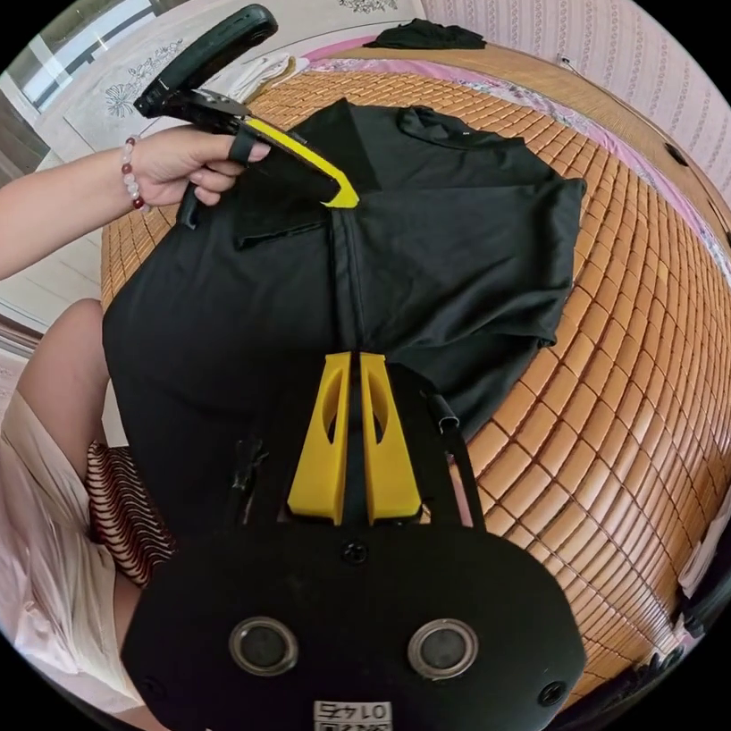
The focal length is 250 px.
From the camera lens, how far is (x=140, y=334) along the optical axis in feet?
0.80

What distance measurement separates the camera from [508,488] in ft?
0.51

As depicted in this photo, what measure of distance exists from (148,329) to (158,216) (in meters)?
0.28

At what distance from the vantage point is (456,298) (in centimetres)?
19.0

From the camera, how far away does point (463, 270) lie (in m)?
0.20

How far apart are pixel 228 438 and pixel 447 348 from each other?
0.20m

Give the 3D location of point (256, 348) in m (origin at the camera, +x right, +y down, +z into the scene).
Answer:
(-0.096, -0.014, 0.207)

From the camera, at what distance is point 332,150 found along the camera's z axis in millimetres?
268

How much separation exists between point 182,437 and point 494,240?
35.8 cm

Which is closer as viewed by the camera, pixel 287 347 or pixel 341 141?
pixel 287 347

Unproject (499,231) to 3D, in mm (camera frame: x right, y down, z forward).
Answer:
(133, -130, 207)

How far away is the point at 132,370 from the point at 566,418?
46.1 cm

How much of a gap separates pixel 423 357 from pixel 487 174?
0.796ft

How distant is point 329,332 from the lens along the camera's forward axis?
0.20m

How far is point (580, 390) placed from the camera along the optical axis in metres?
0.16

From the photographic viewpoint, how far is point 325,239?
22.6 centimetres

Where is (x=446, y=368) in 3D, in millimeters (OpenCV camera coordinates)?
(62, 3, 186)

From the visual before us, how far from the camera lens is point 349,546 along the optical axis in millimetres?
46

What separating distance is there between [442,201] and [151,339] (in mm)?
372

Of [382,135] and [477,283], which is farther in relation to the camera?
[382,135]

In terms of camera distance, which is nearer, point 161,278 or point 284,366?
point 284,366
